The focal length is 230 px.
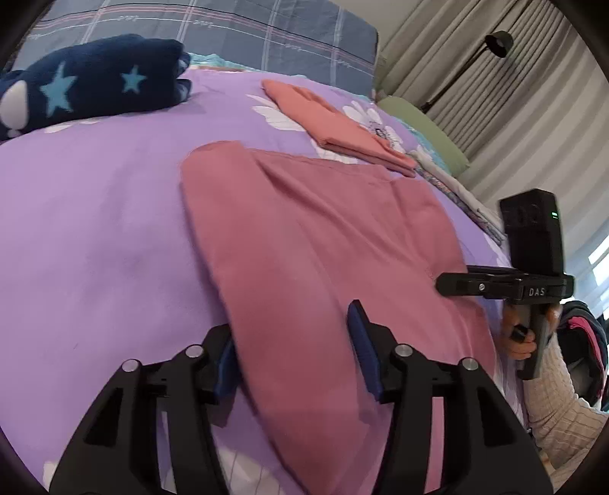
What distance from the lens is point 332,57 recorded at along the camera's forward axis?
730 mm

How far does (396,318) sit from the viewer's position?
0.129 m

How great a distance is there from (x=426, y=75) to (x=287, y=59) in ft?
2.741

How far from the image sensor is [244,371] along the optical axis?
79 mm

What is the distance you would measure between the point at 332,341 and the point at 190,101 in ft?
0.864

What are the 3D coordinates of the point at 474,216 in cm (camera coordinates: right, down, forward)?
(35.8, -6.5, 38.5)

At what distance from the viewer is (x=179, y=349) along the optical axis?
0.263 ft

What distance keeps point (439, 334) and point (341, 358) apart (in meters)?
0.095

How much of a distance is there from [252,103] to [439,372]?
12.16 inches

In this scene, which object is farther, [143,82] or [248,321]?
[143,82]

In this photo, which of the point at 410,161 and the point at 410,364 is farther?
the point at 410,161

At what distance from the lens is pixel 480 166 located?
843mm

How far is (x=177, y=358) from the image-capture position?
68 millimetres

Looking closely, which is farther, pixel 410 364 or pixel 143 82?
pixel 143 82

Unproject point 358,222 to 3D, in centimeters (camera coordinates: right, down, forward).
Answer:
(3.9, -1.7, 15.9)

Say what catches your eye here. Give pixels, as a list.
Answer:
- grey plaid pillow (266, 30)
- dusty-pink garment (315, 248)
- purple bed cover (95, 236)
- lamp (499, 43)
- folded salmon garment (342, 126)

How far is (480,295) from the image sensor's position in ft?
0.473

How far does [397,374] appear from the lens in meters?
0.067
